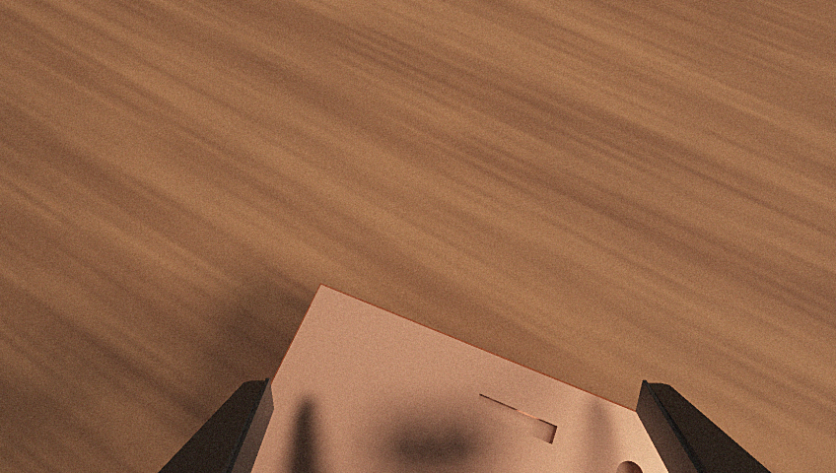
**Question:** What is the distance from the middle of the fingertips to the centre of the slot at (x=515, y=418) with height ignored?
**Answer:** approx. 0.015 m

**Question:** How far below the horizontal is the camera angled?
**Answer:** approx. 68 deg

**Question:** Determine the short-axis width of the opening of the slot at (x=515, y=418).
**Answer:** approx. 0.004 m

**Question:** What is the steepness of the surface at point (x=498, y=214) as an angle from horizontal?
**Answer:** approx. 0 deg

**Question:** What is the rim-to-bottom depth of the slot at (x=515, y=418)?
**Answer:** approx. 0.004 m

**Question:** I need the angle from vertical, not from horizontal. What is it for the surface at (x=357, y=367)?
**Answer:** approx. 90 deg

